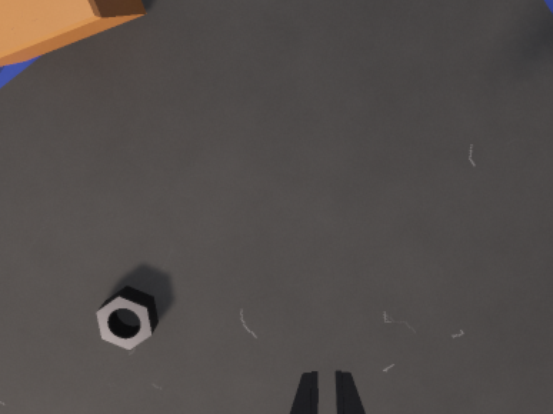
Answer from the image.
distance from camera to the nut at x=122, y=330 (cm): 26.7
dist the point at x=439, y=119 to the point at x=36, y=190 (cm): 15.0
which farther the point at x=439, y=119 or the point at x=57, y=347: point at x=57, y=347
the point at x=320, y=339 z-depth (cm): 26.6
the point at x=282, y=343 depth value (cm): 26.8
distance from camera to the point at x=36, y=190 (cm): 25.9
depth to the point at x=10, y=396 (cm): 28.7
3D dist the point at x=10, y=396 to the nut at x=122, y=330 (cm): 6.0
